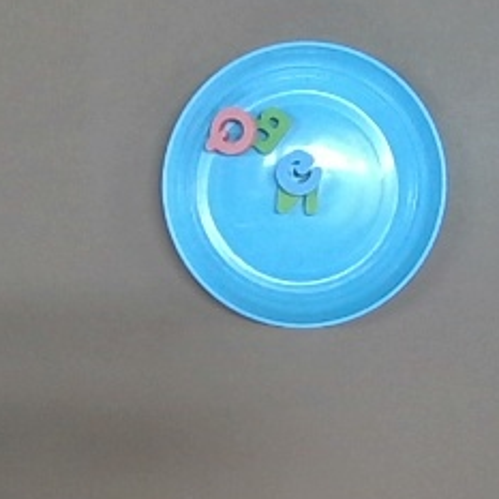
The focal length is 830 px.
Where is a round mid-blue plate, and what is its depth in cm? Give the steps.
Location: (305, 161)
Edges: (163, 185), (446, 185)
Size in the image = 446 - 163 = 283 px
Real size: about 19.7 cm
Depth = focal length * real size / size in the image = 830 * 19.7 / 283 = 57.8 cm
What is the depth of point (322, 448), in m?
0.624
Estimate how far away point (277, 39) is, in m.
0.588
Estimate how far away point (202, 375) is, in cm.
62.0
